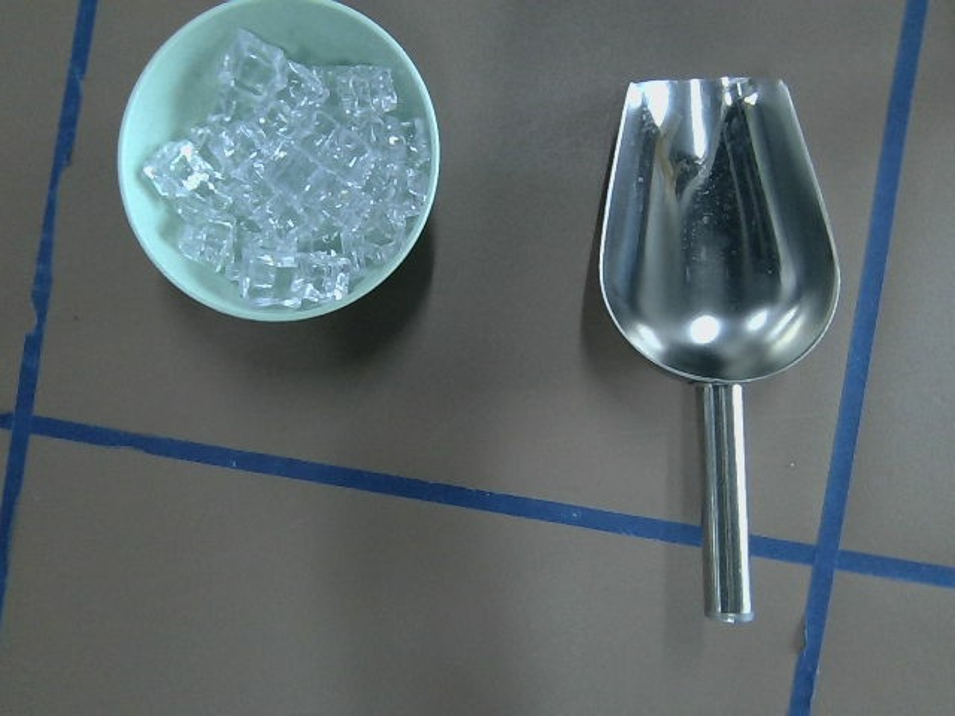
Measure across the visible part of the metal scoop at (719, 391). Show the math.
Actual size: about 23.9 cm
Endpoints: (719, 79), (719, 619)
Size in the image = 619 - 79 = 540 px
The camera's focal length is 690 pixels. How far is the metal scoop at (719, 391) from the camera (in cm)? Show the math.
Depth = focal length * actual size / size in the image = 690 * 23.9 / 540 = 30.5 cm
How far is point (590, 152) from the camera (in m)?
0.33
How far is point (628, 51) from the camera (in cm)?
33.2
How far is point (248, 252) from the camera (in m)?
0.30
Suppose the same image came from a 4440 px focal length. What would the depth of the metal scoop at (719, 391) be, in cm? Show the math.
Depth = focal length * actual size / size in the image = 4440 * 23.9 / 540 = 196.5 cm
